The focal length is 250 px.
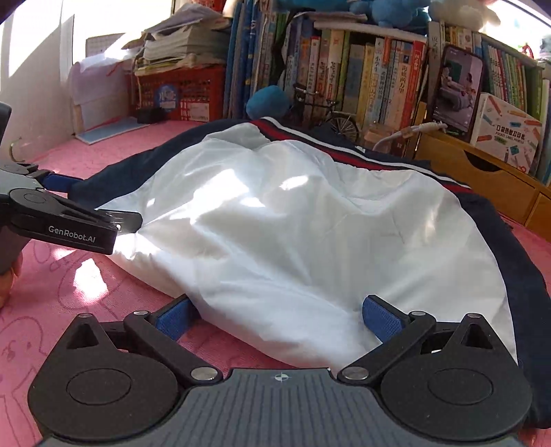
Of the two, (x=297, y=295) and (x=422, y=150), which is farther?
(x=422, y=150)

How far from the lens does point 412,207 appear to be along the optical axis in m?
0.195

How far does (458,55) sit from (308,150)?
34.4cm

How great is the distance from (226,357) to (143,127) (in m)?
0.581

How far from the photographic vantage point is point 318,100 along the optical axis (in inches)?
16.85

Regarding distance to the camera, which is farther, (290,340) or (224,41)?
(224,41)

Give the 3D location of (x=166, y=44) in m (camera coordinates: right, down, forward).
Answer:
(-0.246, -0.412, 0.400)

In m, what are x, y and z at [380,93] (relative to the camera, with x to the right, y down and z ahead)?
(0.172, -0.249, 0.375)

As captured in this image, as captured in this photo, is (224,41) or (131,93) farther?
(131,93)

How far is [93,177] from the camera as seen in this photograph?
0.766 ft

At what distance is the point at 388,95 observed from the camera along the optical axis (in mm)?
371

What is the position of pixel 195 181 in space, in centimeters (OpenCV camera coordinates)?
(-7.7, -5.0, 21.9)

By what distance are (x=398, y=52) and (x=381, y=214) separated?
34.6cm

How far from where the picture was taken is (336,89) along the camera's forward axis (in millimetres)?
407

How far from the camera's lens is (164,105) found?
0.542 m

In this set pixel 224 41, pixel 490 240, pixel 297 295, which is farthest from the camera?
pixel 224 41

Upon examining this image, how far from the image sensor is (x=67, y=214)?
126 mm

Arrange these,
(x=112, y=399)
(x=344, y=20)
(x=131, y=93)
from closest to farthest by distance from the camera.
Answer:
1. (x=112, y=399)
2. (x=344, y=20)
3. (x=131, y=93)

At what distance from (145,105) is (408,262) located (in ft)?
2.331

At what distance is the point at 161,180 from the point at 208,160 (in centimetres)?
5.2

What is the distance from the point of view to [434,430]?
3.3cm

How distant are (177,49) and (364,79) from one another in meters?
0.370

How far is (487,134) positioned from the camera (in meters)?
0.281
